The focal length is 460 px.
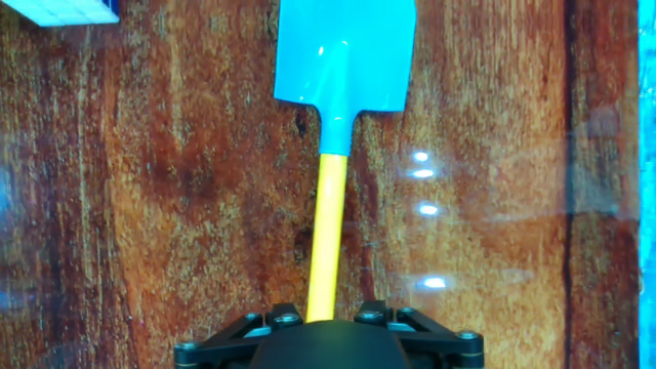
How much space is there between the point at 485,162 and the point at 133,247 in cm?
27.5

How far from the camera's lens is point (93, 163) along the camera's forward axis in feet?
1.11

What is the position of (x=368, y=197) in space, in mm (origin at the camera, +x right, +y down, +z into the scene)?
(28, 5, 357)

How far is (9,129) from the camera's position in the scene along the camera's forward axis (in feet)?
1.09

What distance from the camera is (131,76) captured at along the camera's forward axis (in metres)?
0.34

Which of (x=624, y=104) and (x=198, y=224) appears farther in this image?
(x=624, y=104)

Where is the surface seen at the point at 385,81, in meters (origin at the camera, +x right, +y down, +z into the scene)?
(0.039, -0.081, 0.341)

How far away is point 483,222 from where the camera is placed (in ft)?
1.20

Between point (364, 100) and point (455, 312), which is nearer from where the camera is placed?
point (364, 100)

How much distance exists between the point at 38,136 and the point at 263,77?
168mm

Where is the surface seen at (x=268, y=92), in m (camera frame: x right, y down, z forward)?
(-0.048, -0.074, 0.349)

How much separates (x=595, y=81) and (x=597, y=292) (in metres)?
0.17

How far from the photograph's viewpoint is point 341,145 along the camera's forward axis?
0.33m

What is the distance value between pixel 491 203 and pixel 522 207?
0.083ft

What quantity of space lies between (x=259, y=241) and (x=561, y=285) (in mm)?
242

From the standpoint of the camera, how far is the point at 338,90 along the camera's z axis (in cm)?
33.5

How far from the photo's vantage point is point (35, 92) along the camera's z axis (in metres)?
0.33

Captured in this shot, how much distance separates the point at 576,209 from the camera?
1.218ft

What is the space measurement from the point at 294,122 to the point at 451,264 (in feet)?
0.54

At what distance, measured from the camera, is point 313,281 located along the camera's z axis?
13.08 inches
